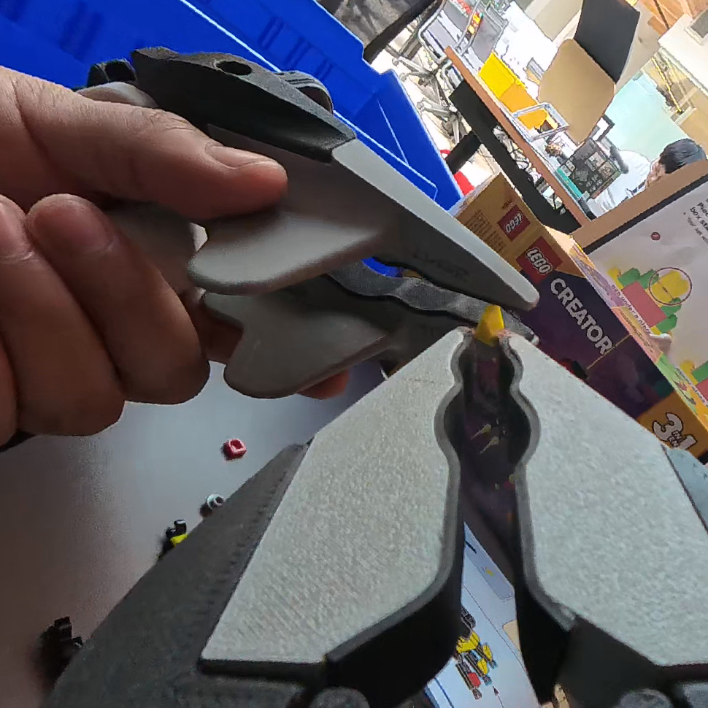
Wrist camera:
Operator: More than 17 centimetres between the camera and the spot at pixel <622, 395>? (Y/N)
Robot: Y
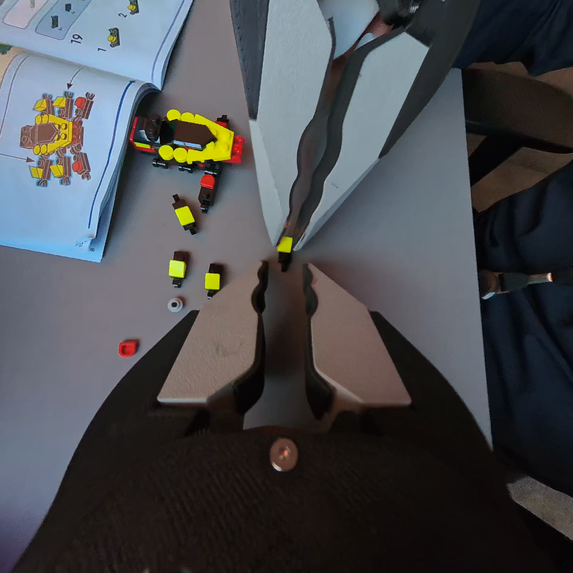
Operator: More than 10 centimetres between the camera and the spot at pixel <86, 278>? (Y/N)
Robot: Y
